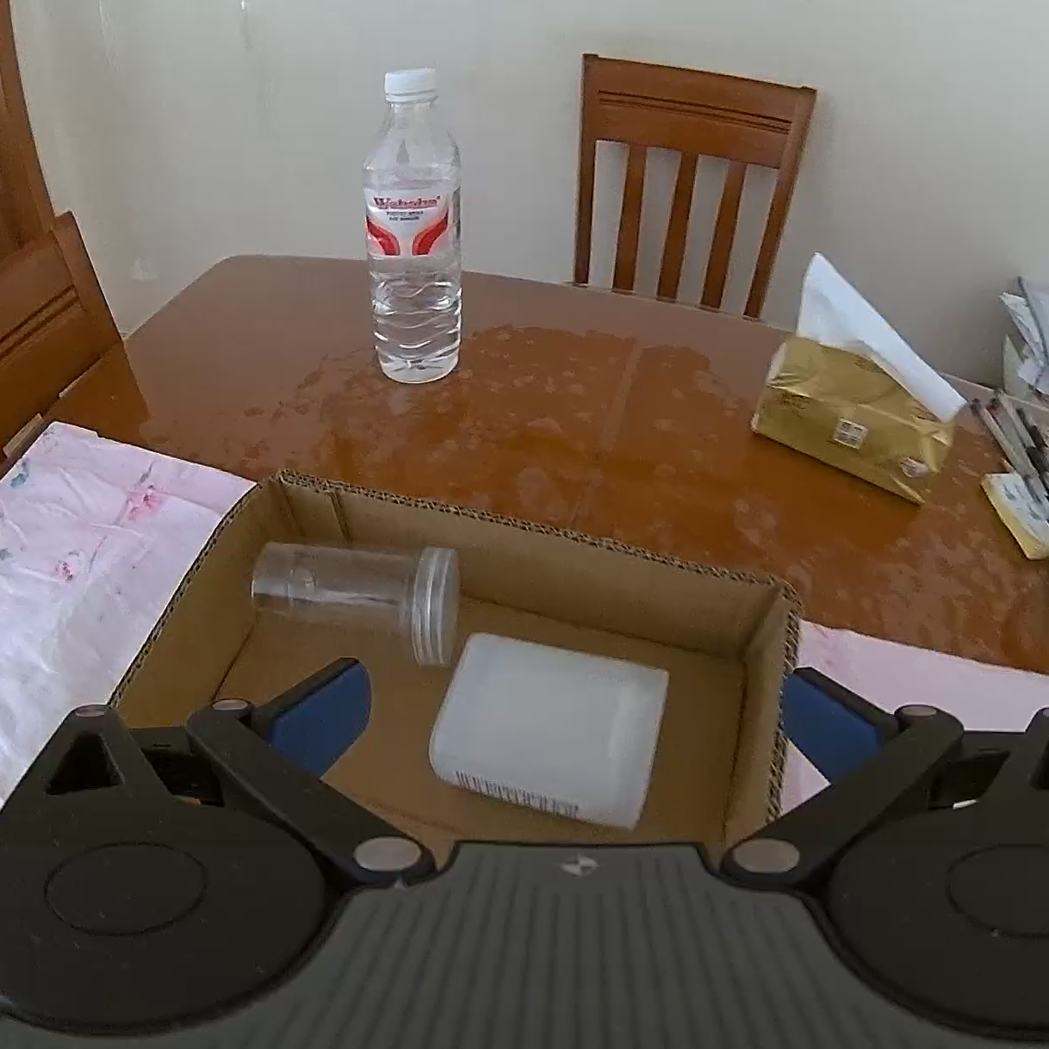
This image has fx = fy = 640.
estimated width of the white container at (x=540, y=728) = 8.3 cm
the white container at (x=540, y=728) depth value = 23.3 cm
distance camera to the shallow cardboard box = 28.7 cm
